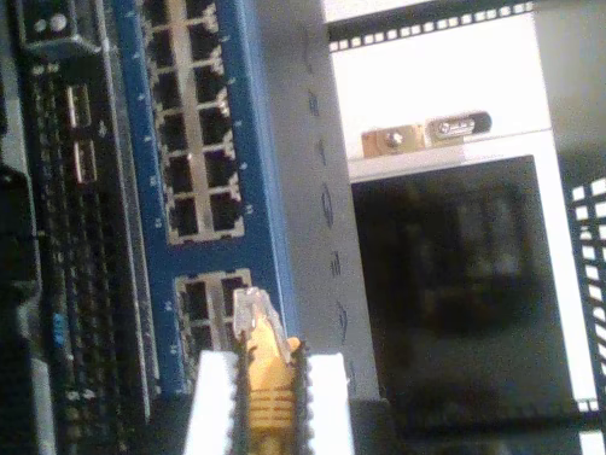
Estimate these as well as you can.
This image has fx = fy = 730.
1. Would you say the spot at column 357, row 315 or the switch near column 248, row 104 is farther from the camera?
the spot at column 357, row 315
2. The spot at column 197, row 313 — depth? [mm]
about 241 millimeters
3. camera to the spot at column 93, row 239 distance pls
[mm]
about 238 millimeters
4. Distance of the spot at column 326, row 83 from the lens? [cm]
about 40.8 centimeters
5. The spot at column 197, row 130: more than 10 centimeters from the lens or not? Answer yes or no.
yes
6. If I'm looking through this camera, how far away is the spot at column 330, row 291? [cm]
about 32.5 centimeters
